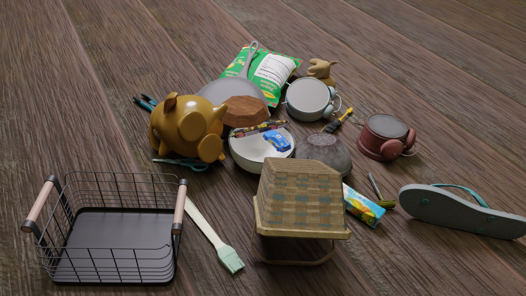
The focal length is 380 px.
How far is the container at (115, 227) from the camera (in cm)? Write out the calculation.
Edges: (21, 227), (182, 227)
True size parallel to the image plane: about 28.2 cm
Apparent size = 182 - 21 = 161 px
Distance from the camera = focal length * true size / apparent size = 380 * 28.2 / 161 = 66.6 cm
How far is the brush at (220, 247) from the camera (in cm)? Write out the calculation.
Edges: (186, 196), (238, 271)
True size parallel to the image plane: about 17.9 cm
Apparent size = sqrt((238 - 186)^2 + (271 - 196)^2) = 91 px
Distance from the camera = focal length * true size / apparent size = 380 * 17.9 / 91 = 74.7 cm
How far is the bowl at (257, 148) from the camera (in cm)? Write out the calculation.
Edges: (228, 144), (295, 144)
True size parallel to the image plane: about 15.6 cm
Apparent size = 295 - 228 = 67 px
Distance from the camera = focal length * true size / apparent size = 380 * 15.6 / 67 = 88.5 cm
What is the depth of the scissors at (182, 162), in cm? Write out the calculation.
Edges: (153, 158), (204, 170)
True size parallel to the image plane: about 12.2 cm
Apparent size = sqrt((204 - 153)^2 + (170 - 158)^2) = 52 px
Distance from the camera = focal length * true size / apparent size = 380 * 12.2 / 52 = 89.2 cm
